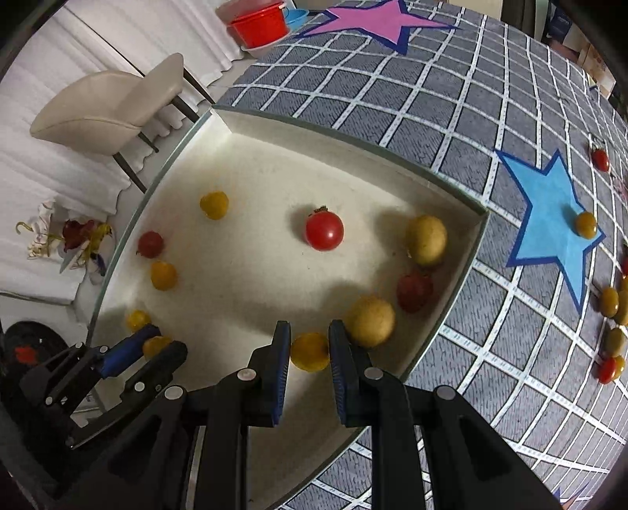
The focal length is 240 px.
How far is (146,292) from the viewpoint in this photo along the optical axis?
0.558 feet

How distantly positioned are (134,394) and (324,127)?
182 millimetres

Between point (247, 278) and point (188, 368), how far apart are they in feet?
0.266

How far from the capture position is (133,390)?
94 mm

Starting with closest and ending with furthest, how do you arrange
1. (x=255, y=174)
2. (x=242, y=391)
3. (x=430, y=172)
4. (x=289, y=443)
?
(x=242, y=391) < (x=430, y=172) < (x=289, y=443) < (x=255, y=174)

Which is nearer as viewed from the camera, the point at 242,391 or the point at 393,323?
the point at 242,391

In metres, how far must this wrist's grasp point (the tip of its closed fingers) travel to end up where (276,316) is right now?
0.023

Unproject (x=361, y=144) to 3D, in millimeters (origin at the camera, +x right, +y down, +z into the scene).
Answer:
(28, -65, 114)

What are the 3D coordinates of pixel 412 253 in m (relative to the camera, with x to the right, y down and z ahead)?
(0.050, -0.007, 0.109)

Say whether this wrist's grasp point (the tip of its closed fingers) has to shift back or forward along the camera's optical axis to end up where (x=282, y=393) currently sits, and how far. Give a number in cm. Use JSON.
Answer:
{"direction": "back", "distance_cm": 5.3}

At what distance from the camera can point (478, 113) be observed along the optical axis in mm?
127

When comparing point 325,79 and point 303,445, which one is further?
point 325,79

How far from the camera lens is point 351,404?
66 mm

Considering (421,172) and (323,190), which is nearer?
(421,172)

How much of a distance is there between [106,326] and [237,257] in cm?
15.9

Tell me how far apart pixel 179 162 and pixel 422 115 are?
19.2cm

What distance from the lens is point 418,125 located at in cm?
13.9

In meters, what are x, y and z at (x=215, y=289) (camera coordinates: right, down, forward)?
(-0.062, 0.015, 0.152)

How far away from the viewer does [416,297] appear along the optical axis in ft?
0.360

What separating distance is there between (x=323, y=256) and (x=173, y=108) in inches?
56.20

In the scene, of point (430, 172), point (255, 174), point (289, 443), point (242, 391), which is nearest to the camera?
point (242, 391)

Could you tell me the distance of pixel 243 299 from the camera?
5.70 inches

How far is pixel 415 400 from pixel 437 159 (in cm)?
14.1

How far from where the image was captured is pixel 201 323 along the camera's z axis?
0.150 m

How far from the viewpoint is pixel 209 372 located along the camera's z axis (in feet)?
0.465

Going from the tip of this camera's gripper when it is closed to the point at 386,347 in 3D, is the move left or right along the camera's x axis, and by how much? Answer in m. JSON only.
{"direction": "right", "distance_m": 0.040}

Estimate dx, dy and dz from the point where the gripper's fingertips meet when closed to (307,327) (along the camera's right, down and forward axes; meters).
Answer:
(-0.002, -0.003, 0.002)
